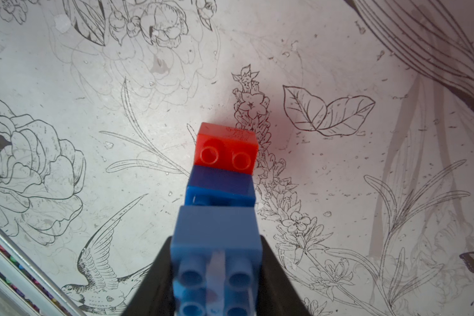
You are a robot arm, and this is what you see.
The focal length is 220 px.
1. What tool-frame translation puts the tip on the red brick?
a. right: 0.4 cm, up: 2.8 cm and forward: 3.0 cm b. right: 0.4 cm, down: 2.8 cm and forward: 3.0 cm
a. right: 0.4 cm, up: 2.8 cm and forward: 3.0 cm
